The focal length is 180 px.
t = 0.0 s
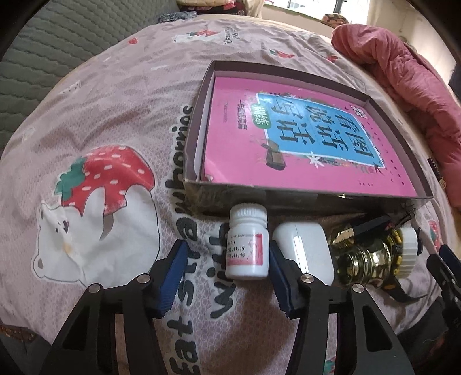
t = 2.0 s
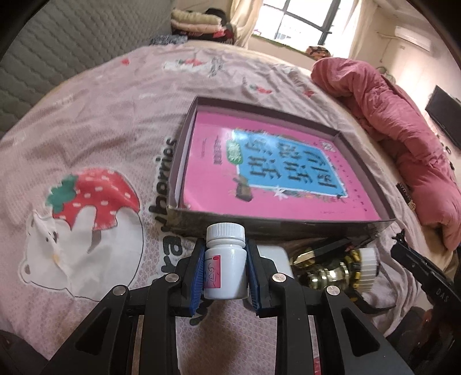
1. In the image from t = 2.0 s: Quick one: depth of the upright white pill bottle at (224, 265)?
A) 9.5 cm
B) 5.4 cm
A
